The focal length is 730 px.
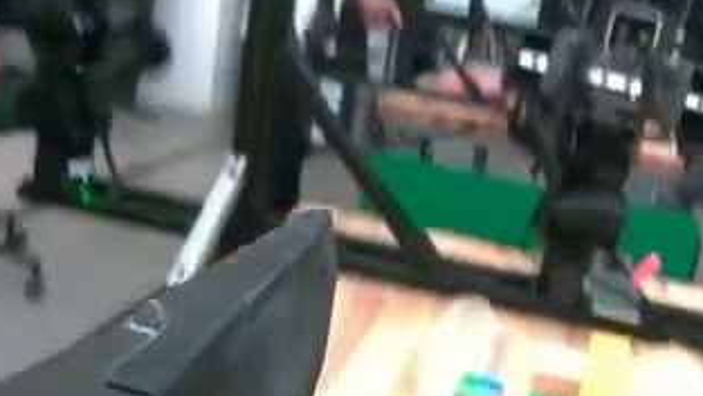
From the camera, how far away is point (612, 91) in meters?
0.561

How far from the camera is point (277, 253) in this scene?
3.64 inches

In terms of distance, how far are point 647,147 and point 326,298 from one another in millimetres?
522

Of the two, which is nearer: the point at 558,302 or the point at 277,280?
the point at 277,280

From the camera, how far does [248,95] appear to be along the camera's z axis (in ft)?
2.654

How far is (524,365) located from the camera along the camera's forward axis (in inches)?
23.28

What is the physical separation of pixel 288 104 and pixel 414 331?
0.974 feet

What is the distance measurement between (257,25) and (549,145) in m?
0.352

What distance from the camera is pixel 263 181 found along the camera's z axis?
0.839 metres

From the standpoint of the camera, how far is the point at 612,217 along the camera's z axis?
613 mm

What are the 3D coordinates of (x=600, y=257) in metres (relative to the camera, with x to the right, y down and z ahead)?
(0.231, 0.056, 0.658)

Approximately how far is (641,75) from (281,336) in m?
0.546

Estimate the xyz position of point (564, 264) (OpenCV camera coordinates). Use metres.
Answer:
(0.196, 0.061, 0.657)

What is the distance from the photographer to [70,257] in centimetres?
220.4

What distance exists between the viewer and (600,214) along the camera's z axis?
0.612 metres

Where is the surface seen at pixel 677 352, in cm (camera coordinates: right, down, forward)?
(30.1, 14.4, 65.3)

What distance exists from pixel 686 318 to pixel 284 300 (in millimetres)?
662

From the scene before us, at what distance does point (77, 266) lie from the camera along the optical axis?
2166mm

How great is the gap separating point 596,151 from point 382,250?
0.255 m
